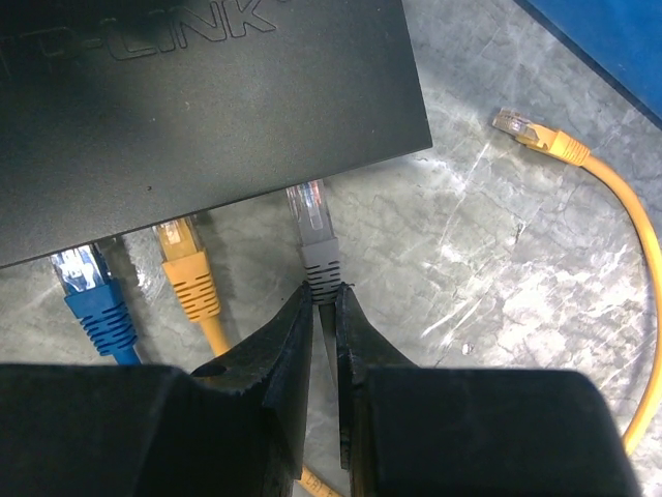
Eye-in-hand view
From the viewpoint, the spot at 580,358 is farther than the spot at 344,141 by approximately 68 millimetres.
Comparing the spot at 627,192 and the spot at 408,452, the more distant object is the spot at 627,192.
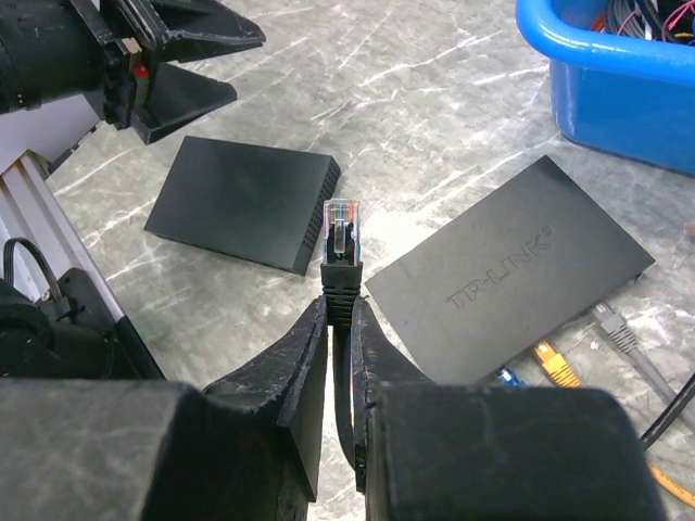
From the viewpoint, the spot at 105,353 is farther than the spot at 548,490 by approximately 330 millimetres.
Comparing the spot at 48,160 and the spot at 197,384, the more distant object is the spot at 48,160.
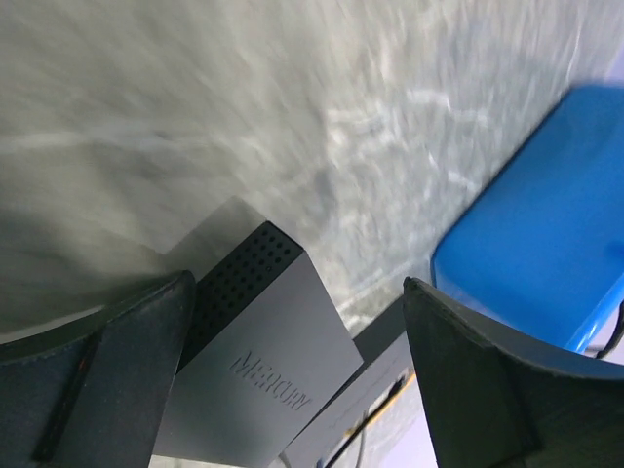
From the viewpoint, the spot at 378,222 is farther than the spot at 284,285 by approximately 89 millimetres.
Comparing the spot at 283,154 and the spot at 467,227, the more distant object is the spot at 467,227.
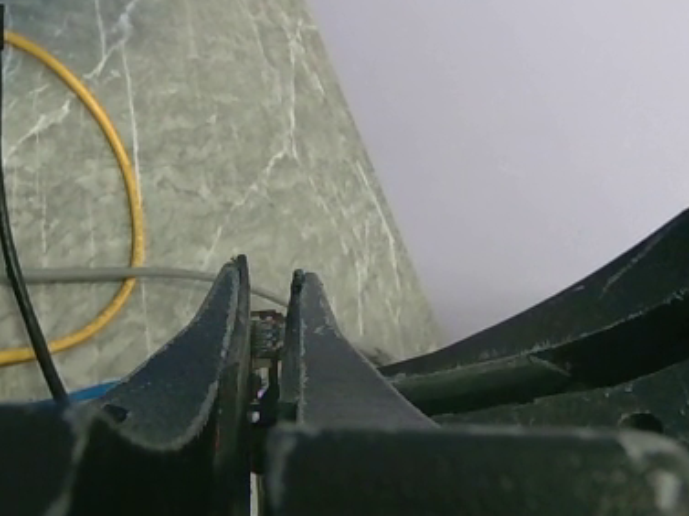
From the viewpoint, the spot at 15,174 is farther than the spot at 163,405 by approximately 304 millimetres.
Comparing the spot at 145,493 and the spot at 424,187, the more distant object is the spot at 424,187.
